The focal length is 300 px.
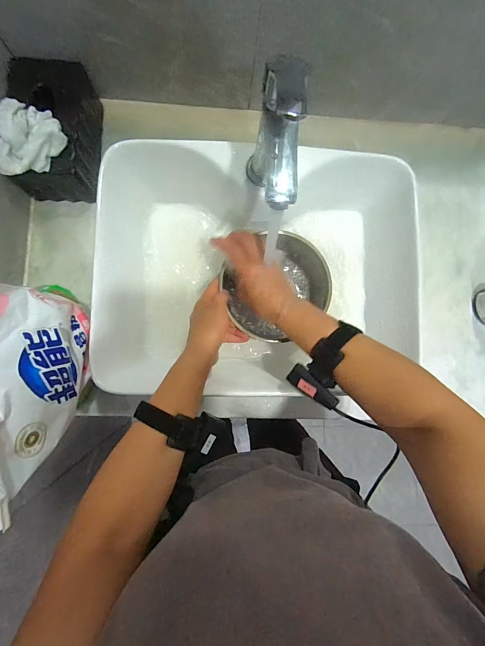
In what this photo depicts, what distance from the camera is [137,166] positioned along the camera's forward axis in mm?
452

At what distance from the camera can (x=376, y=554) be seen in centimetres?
20.3

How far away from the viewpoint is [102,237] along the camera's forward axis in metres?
0.444

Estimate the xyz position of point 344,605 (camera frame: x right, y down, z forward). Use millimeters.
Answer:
(60, 167, 179)

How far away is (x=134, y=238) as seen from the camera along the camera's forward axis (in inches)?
19.73

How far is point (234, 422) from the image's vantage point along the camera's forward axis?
45.17 inches

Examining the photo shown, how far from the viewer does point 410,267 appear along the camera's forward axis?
0.474 m

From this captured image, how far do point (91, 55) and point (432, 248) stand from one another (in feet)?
2.271

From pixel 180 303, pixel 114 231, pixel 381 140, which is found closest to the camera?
pixel 114 231

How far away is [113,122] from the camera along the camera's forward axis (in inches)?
22.59

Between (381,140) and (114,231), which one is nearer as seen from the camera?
(114,231)

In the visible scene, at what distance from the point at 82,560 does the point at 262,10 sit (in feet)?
2.300

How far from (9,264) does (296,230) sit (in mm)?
497

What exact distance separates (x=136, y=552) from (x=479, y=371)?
2.126 feet

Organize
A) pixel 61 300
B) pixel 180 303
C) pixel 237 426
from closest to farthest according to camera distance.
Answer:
pixel 61 300, pixel 180 303, pixel 237 426

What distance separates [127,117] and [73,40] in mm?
124

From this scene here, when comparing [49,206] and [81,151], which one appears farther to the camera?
[49,206]

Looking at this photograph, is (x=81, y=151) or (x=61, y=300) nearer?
(x=61, y=300)

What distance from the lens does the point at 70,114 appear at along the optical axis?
0.486m

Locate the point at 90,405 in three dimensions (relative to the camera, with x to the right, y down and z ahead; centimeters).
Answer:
(-27.1, 14.8, 54.0)

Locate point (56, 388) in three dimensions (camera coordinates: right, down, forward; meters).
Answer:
(-0.221, 0.078, 0.361)

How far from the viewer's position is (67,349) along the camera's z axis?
385 millimetres

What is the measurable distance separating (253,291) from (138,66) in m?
0.436
